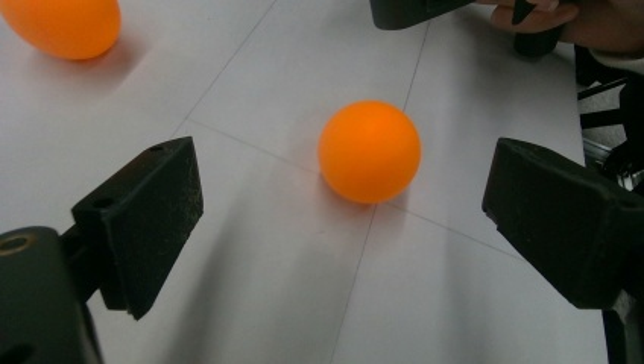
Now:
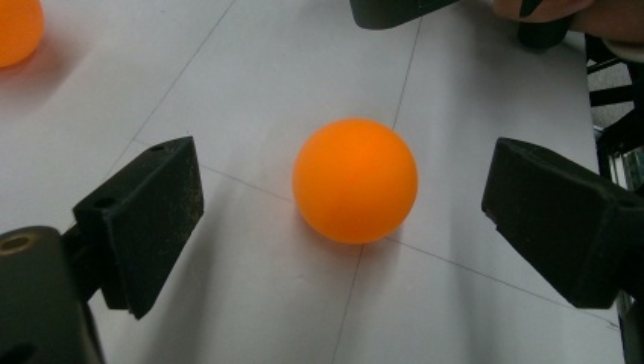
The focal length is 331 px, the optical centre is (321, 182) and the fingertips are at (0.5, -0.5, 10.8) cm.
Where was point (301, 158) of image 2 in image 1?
[326, 131]
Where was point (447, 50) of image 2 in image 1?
[450, 57]
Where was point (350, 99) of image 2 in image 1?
[364, 94]
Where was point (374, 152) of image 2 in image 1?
[386, 125]
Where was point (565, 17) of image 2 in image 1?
[554, 28]
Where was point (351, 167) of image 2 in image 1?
[367, 136]
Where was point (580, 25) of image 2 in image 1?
[568, 36]
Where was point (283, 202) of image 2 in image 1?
[308, 173]
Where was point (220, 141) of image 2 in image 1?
[256, 123]
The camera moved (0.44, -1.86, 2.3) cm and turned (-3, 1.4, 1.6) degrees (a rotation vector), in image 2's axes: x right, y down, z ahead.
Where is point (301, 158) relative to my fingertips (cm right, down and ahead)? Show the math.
Same point in image 1: (326, 131)
Lens distortion: small
With the camera's turn undone = (326, 131) rotated by (3, -1.4, -1.6) degrees = (316, 113)
Disparity in y = 113 - 158 = -45 px
Pixels from centre = 113 - 182 = -69 px
Depth = (focal length * move down - pixels from centre * move ahead) / disparity = (331 * (-1.86) - (-69) * 2.3) / (-45) = (-615.66 - (-158.7)) / (-45) = -456.96 / (-45) = 10.2 cm
Right of the camera = (x - centre x) * depth / focal length = (301 - 321) * 10.2 / 331 = -0.6 cm
Down from the camera = (y - centre y) * depth / focal length = (158 - 182) * 10.2 / 331 = -0.7 cm
Offset = (right, down, depth) - fingertips = (-0.6, -0.7, 10.2) - (0.5, -0.5, 10.8) = (-1.1, -0.2, -0.6) cm
Would closing now pinch that exact spot? yes
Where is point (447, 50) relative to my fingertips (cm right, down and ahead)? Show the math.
Same point in image 1: (450, 57)
Lens distortion: small
With the camera's turn undone = (450, 57) rotated by (3, -1.4, -1.6) degrees = (440, 35)
Disparity in y = 35 - 50 = -15 px
Pixels from centre = 35 - 182 = -147 px
Depth = (focal length * move down - pixels from centre * move ahead) / disparity = (331 * (-1.86) - (-147) * 2.3) / (-15) = (-615.66 - (-338.1)) / (-15) = -277.56 / (-15) = 18.5 cm
Right of the camera = (x - centre x) * depth / focal length = (447 - 321) * 18.5 / 331 = 7.0 cm
Down from the camera = (y - centre y) * depth / focal length = (50 - 182) * 18.5 / 331 = -7.4 cm
Offset = (right, down, depth) - fingertips = (7.0, -7.4, 18.5) - (0.5, -0.5, 10.8) = (6.5, -6.9, 7.7) cm
Would closing now pinch that exact spot? no
